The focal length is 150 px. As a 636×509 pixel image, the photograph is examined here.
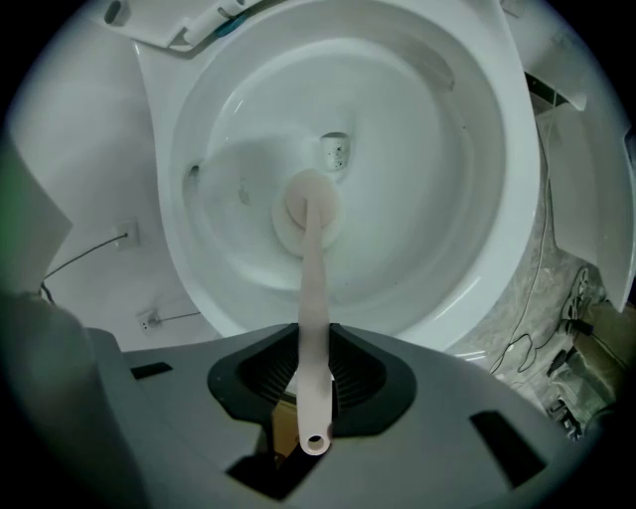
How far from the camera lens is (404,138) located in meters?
0.13

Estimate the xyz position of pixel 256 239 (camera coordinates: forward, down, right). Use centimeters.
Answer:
(20.8, -2.0, -8.6)

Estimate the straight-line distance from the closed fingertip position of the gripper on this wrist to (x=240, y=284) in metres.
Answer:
0.12

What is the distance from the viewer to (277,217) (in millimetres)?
198

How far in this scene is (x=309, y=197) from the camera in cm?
18.2

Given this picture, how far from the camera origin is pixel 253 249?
0.20 m

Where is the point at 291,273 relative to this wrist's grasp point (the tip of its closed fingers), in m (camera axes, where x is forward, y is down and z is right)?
(0.085, -0.026, -0.025)

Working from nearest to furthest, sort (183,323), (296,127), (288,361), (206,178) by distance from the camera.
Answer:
(288,361) → (206,178) → (296,127) → (183,323)

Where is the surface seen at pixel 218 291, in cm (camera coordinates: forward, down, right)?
(15.1, 4.4, -11.2)

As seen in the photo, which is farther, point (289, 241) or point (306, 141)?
point (306, 141)

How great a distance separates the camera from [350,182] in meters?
0.23

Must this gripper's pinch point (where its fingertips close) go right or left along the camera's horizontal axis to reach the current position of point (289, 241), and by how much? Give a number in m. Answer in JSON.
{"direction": "left", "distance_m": 0.027}

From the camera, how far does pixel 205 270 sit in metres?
0.15

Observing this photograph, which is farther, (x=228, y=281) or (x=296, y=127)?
(x=296, y=127)

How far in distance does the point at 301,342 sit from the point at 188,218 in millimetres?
199

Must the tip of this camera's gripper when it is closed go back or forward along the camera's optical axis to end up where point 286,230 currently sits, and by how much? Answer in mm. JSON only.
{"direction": "forward", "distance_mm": 83}

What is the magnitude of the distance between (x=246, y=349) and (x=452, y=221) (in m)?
0.18

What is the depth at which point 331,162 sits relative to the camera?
31.8 centimetres

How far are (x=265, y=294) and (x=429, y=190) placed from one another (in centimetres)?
22.2

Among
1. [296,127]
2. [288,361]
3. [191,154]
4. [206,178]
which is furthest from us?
[296,127]

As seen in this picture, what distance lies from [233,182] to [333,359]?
254 mm

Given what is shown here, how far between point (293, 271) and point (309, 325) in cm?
9.7

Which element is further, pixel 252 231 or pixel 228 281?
pixel 252 231

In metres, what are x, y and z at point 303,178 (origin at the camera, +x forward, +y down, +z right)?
(0.188, -0.099, -0.017)

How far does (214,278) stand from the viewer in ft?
0.52

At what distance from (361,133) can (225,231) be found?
26.3cm

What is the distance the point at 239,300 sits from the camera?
0.524ft
